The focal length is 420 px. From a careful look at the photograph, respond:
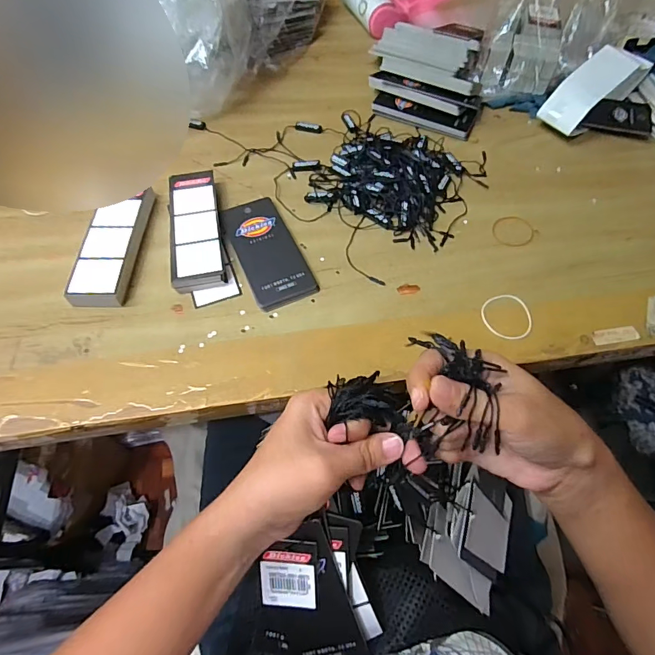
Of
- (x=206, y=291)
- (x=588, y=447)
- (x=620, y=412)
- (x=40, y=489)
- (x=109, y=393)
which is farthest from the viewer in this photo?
(x=40, y=489)

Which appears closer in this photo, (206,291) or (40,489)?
(206,291)

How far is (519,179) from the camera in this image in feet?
1.342

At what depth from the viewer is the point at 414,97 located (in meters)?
0.453

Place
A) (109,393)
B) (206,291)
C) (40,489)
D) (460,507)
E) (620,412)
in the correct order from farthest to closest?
(40,489) > (620,412) > (206,291) > (109,393) > (460,507)

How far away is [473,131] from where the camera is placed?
445 mm

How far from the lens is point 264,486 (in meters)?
0.222

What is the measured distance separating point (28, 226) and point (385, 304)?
322 millimetres

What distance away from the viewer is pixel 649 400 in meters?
0.773

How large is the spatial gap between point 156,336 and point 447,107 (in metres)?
0.373

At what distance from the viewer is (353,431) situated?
0.236 m

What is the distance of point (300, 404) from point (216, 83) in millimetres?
374

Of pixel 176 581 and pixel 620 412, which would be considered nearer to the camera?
pixel 176 581

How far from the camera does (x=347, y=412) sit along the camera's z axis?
236 millimetres

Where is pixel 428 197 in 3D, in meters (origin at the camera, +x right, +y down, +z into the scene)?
(0.094, -0.121, 0.384)

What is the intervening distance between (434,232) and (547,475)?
0.715ft

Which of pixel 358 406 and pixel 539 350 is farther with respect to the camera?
pixel 539 350

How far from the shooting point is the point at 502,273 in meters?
0.355

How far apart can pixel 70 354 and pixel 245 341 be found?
12.6cm

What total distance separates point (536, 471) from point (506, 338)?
4.59 inches

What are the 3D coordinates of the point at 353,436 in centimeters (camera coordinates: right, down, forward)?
(1.5, 5.9, 23.5)

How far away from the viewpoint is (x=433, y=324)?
13.02 inches

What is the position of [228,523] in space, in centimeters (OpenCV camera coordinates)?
(-5.1, 10.1, 22.6)
